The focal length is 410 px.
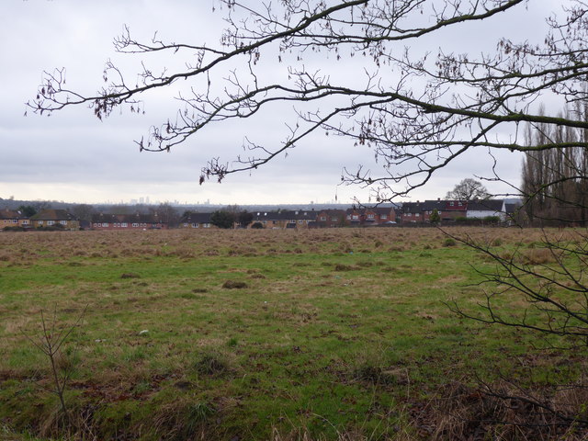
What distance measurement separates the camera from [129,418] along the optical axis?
16.0ft

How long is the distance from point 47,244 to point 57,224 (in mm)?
47933

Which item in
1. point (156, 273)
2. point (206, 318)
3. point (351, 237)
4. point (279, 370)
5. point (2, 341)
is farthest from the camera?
point (351, 237)

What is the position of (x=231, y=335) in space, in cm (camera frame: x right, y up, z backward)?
(-118, -215, -772)

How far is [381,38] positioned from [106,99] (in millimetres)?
3181

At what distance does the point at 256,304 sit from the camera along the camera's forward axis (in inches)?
404

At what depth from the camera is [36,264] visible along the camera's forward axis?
18.5 m

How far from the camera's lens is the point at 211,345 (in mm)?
6996

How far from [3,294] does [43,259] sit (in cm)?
928

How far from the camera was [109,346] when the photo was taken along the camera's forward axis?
7.10 metres

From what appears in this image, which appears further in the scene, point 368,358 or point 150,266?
point 150,266

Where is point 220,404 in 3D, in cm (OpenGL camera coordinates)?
(-88, -221, -496)

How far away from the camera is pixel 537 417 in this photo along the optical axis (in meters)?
4.00

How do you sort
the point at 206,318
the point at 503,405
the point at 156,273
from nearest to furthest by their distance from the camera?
the point at 503,405, the point at 206,318, the point at 156,273

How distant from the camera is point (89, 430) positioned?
4.48m

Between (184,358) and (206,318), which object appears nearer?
(184,358)

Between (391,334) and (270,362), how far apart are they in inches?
98.9

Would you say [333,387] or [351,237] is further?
[351,237]

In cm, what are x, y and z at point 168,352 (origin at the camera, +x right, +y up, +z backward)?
(-205, -215, -676)

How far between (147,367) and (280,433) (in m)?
2.55

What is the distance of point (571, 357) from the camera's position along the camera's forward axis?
19.5 feet

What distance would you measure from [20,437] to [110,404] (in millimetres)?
962

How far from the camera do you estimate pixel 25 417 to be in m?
5.00
